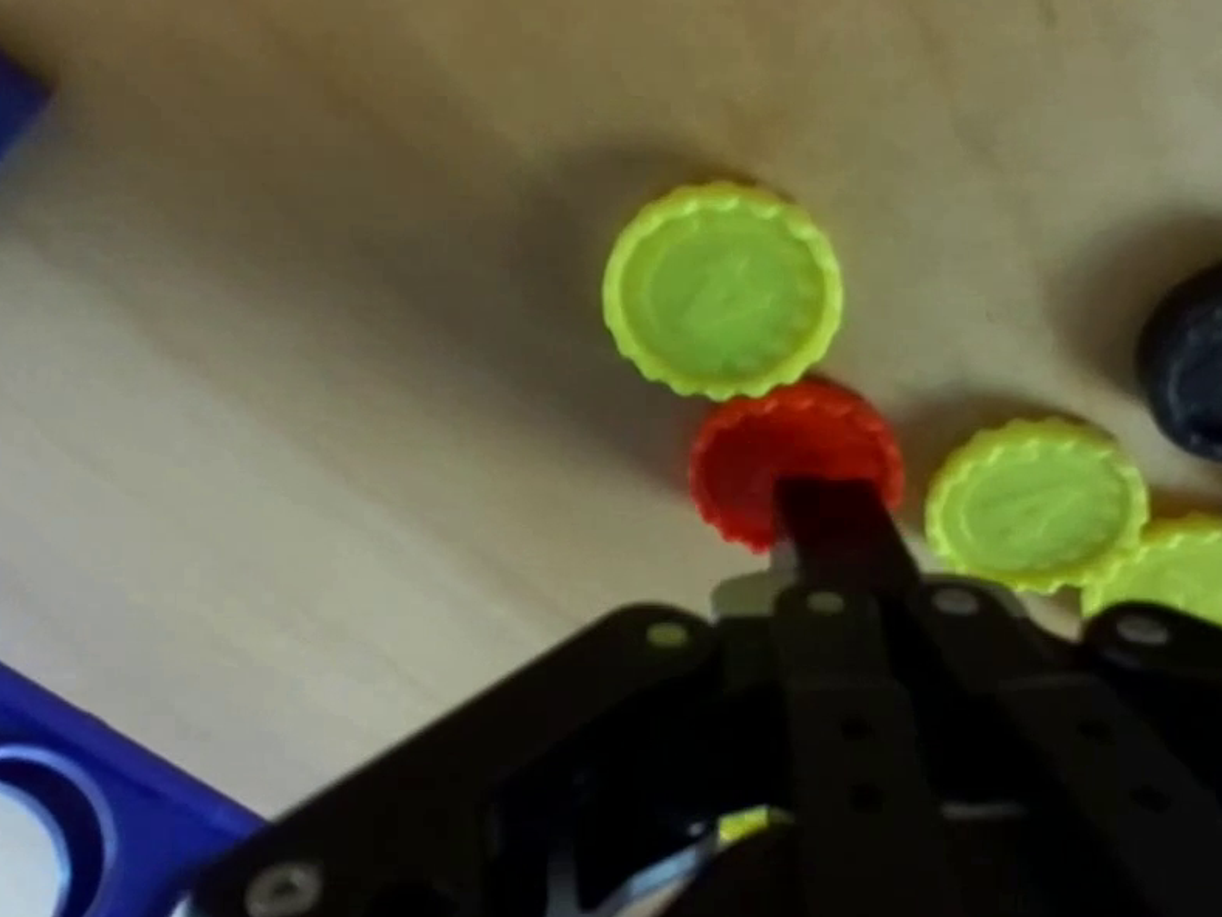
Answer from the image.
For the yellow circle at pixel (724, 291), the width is 0.03 metres.
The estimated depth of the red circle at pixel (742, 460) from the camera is 0.17 metres.
